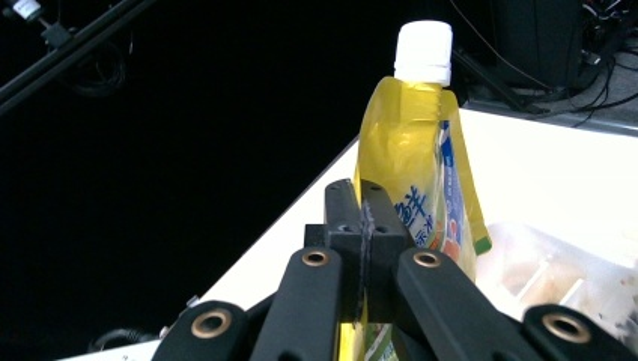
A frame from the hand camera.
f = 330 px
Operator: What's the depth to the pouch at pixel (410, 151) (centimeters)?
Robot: 13.2
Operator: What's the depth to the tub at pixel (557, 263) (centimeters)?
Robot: 24.0
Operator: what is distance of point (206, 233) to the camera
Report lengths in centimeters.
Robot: 105.7
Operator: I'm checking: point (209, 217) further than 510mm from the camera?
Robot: yes
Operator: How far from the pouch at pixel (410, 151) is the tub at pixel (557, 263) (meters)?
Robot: 0.192
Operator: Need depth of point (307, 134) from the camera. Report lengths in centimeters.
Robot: 114.1
